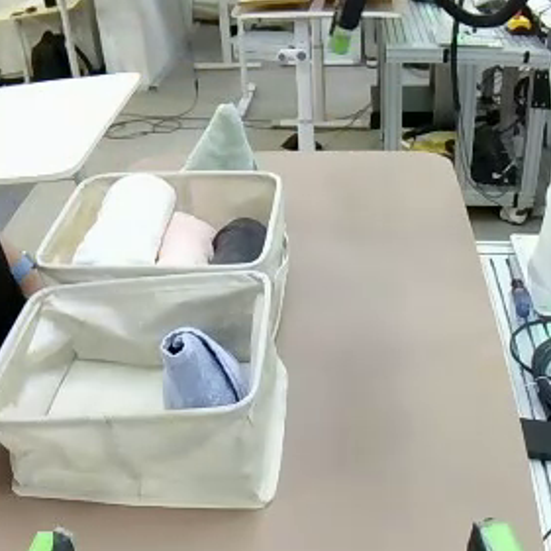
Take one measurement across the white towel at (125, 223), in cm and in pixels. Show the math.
True size: about 8.5 cm
Endpoints: (99, 214), (162, 237)
Size in pixels = sqrt((162 - 99)^2 + (237 - 214)^2) = 67 px
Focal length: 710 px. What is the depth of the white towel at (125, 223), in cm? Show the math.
Distance = focal length * true size / size in pixels = 710 * 8.5 / 67 = 90.1 cm
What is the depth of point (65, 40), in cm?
388.5
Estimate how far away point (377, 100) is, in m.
3.552
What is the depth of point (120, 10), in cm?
398.5
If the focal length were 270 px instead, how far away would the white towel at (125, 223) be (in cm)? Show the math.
Distance = focal length * true size / size in pixels = 270 * 8.5 / 67 = 34.3 cm
